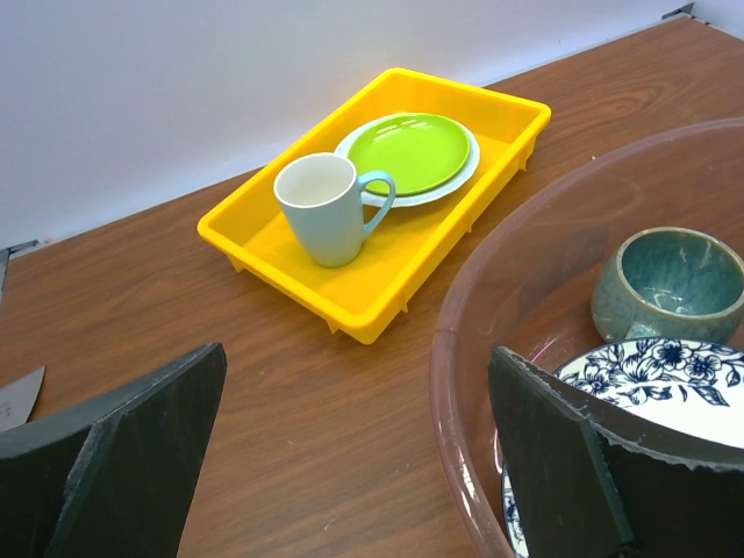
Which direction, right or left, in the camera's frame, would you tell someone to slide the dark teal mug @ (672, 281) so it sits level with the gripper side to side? left
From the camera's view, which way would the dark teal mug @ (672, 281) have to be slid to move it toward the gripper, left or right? left
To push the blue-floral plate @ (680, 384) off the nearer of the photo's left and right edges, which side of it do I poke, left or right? left
